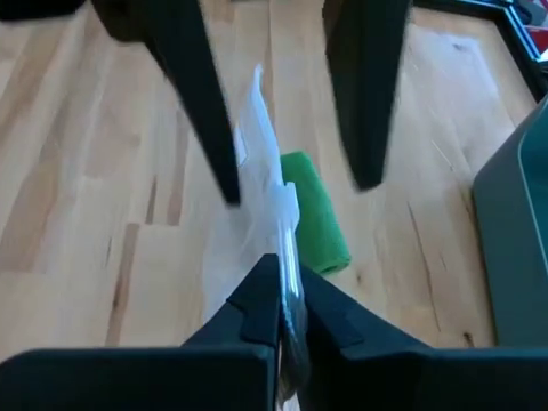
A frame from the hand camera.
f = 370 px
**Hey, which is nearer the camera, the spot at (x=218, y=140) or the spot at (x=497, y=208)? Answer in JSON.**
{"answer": "spot at (x=218, y=140)"}

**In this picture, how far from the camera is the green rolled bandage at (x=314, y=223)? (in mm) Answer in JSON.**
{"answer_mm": 288}

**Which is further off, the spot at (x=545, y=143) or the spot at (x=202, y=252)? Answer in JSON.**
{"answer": "spot at (x=545, y=143)"}

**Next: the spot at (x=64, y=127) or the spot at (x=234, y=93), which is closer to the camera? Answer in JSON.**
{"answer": "spot at (x=64, y=127)"}

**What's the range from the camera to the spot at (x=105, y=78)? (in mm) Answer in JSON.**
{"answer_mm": 362}

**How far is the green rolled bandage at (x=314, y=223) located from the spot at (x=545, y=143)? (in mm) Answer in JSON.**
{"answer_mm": 262}

